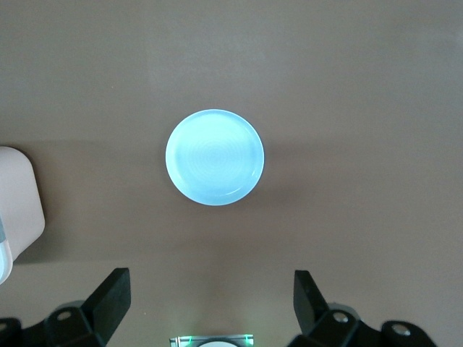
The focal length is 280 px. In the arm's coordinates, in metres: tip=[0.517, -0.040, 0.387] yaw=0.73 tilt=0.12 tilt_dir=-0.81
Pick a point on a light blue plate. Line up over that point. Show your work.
Light blue plate: at (214, 151)
Going straight down, the gripper lands at: (224, 157)
Gap right in the picture ≈ -0.019 m
Gap up in the picture ≈ 0.013 m
Picture right, in the arm's axes = (cos(yaw), sin(yaw)) = (cos(0.73), sin(0.73)) = (0.745, 0.667)
Picture up, in the arm's axes = (-sin(yaw), cos(yaw)) = (-0.667, 0.745)
Move = gap right × picture right + gap up × picture up = -0.019 × (0.745, 0.667) + 0.013 × (-0.667, 0.745) = (-0.023, -0.003) m
Goal = tip + move = (0.517, -0.040) + (-0.023, -0.003) = (0.494, -0.043) m
Length of the move = √((-0.023)² + (-0.003)²) = 0.023 m
Lined up before moving (within 0.02 m)? 0.023 ≥ 0.02, so no
